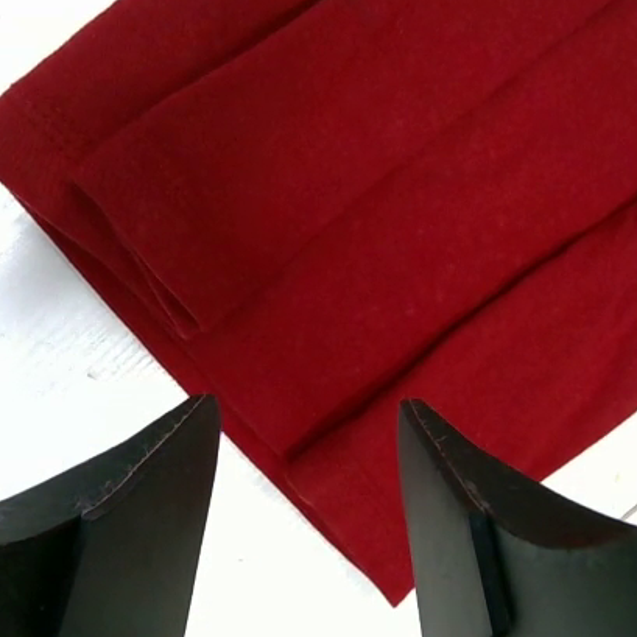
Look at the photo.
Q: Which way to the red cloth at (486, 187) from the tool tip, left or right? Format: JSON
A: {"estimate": "right"}
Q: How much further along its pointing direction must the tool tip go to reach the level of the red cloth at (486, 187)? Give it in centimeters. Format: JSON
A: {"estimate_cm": 9.7}
